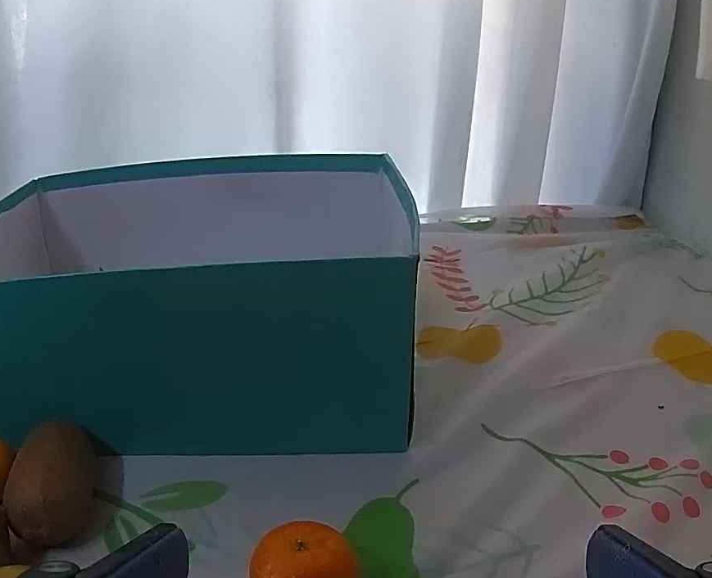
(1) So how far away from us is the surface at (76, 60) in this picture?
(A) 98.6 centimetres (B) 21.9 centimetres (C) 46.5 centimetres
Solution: (C) 46.5 centimetres
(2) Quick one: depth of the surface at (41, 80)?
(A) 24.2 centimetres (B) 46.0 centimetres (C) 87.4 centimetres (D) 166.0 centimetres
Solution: (B) 46.0 centimetres
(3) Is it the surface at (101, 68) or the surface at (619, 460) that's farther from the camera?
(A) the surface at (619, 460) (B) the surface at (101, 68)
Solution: (B) the surface at (101, 68)
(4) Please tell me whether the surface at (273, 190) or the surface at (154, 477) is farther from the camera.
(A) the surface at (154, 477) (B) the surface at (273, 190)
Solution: (B) the surface at (273, 190)
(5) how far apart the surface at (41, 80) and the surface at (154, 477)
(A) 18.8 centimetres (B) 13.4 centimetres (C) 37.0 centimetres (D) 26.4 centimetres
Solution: (C) 37.0 centimetres
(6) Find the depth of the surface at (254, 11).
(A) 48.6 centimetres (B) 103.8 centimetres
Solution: (A) 48.6 centimetres
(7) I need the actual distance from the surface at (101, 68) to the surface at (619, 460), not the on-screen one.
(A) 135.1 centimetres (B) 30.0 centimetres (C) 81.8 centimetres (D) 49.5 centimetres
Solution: (D) 49.5 centimetres
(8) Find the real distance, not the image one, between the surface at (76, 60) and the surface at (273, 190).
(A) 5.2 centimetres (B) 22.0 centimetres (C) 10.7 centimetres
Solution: (B) 22.0 centimetres
